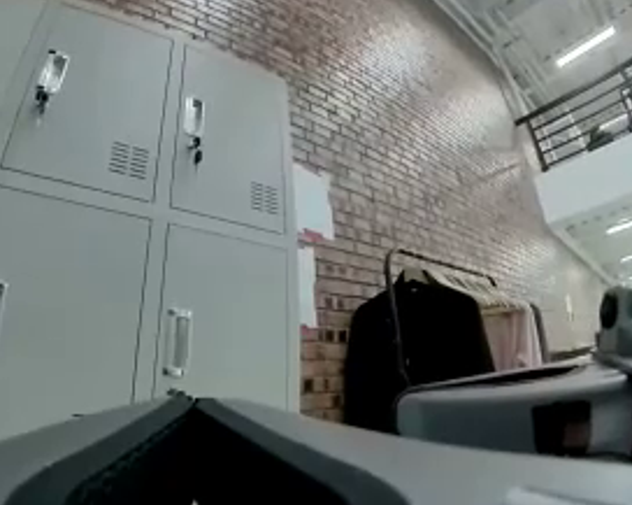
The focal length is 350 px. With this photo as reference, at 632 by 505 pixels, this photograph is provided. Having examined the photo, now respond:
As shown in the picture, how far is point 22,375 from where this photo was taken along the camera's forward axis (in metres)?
0.348

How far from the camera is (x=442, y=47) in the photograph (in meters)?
3.345

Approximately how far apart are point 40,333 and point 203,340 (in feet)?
0.854

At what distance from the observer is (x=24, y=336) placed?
0.361 meters

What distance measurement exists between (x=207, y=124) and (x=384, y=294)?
35.73 inches

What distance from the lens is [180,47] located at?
26.41 inches

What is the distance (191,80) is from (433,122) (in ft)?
7.242

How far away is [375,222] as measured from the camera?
1699mm

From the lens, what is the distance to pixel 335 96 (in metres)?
1.777

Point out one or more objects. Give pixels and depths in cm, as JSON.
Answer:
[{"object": "lockers", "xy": [38, 261], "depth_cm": 39.4}]

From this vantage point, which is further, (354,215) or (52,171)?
(354,215)

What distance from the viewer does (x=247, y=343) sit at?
0.615 meters

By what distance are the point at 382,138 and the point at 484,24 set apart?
162.38 inches

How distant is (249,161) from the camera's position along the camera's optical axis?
720mm

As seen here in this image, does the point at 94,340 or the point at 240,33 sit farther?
the point at 240,33

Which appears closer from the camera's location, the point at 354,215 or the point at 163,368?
the point at 163,368

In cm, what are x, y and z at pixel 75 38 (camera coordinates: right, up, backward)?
(-43.9, 42.9, -49.8)

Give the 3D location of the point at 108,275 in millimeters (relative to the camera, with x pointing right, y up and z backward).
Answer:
(-309, -41, -467)
